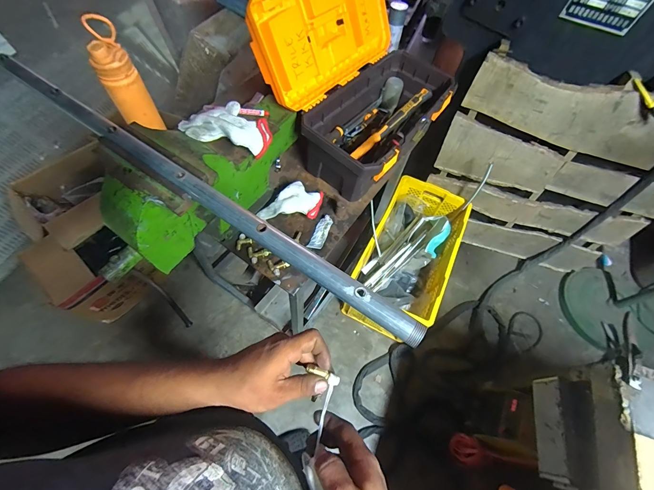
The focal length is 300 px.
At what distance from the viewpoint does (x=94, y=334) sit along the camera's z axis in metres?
1.217

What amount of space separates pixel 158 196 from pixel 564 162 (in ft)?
4.530

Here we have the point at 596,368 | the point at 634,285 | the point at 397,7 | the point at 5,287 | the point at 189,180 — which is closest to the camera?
the point at 189,180

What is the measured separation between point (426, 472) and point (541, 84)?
55.81 inches

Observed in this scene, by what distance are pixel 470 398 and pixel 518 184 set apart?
2.955 ft

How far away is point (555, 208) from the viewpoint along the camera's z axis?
128.8 cm

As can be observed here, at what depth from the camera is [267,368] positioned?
0.312 m

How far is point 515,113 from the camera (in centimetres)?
107.4

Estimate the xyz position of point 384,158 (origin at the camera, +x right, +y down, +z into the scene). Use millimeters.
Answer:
(121, -181, 623)

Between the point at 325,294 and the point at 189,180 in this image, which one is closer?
the point at 189,180

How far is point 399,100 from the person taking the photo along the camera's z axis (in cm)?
86.6

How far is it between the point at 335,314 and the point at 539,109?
1113 mm

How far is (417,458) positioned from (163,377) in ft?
3.873

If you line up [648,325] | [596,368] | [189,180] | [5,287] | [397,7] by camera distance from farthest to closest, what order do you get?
[648,325]
[5,287]
[397,7]
[596,368]
[189,180]

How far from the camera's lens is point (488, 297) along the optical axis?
4.834 ft

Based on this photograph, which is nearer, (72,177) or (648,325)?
(72,177)

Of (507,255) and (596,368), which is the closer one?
(596,368)

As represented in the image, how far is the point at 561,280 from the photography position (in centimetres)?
154.1

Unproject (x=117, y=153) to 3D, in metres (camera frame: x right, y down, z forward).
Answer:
(-0.333, -0.146, 0.473)

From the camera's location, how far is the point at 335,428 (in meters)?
0.317

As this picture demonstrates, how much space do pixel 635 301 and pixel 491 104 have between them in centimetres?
115.3

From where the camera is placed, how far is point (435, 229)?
50.99 inches

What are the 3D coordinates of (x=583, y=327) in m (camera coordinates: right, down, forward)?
(1.234, 0.396, 1.436)
